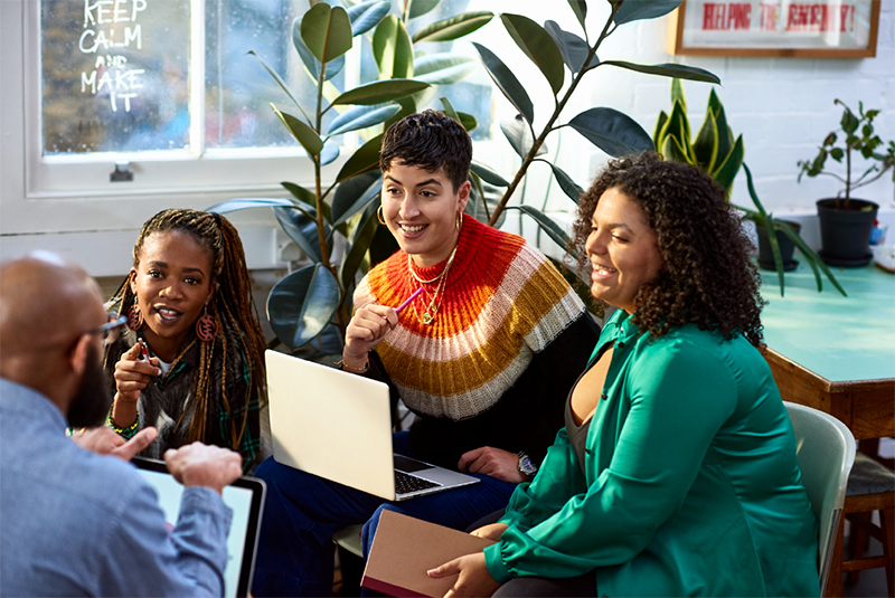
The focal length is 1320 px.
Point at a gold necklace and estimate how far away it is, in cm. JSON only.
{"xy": [437, 291], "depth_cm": 214.9}
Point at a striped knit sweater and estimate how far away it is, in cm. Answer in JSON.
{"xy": [482, 342], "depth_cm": 210.8}
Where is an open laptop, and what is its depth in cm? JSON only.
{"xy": [344, 430], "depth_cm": 193.9}
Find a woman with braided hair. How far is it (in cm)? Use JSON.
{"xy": [188, 339], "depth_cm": 212.8}
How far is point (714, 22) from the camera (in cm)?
284.8
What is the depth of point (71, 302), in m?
1.470
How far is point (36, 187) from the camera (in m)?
2.642
